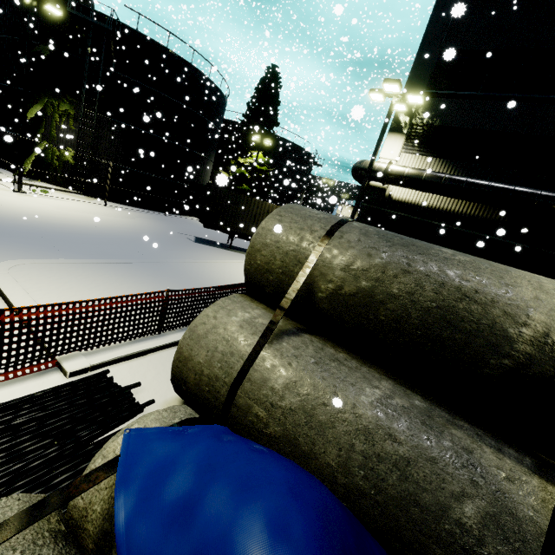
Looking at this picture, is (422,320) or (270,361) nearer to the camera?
(422,320)

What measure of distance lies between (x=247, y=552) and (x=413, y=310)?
3.00 m

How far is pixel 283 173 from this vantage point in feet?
127

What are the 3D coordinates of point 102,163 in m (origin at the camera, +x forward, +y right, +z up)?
(21.42, -13.49, 8.80)

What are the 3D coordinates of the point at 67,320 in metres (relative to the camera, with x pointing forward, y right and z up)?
(4.50, -3.41, -0.70)

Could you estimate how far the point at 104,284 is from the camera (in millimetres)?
7785

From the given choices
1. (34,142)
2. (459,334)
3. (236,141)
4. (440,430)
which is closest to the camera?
(440,430)

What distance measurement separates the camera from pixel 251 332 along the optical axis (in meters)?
4.00

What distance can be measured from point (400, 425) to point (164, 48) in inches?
1089

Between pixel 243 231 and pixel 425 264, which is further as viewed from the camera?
pixel 243 231

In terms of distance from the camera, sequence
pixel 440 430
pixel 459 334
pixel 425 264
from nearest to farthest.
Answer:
pixel 440 430 → pixel 459 334 → pixel 425 264

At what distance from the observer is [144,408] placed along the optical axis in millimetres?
4391

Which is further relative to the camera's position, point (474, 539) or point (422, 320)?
point (422, 320)

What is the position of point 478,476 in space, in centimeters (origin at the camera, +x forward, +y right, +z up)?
(260, 188, -186)

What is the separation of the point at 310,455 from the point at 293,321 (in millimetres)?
1951

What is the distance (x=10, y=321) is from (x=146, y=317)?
2.14 m

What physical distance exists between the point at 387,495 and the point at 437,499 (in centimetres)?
43

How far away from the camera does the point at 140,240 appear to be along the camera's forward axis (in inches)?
568

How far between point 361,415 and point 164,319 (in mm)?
4655

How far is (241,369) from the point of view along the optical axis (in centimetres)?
366

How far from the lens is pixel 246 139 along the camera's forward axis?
1219 inches

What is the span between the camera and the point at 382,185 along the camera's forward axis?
14.2 meters

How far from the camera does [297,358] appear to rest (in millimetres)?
3643
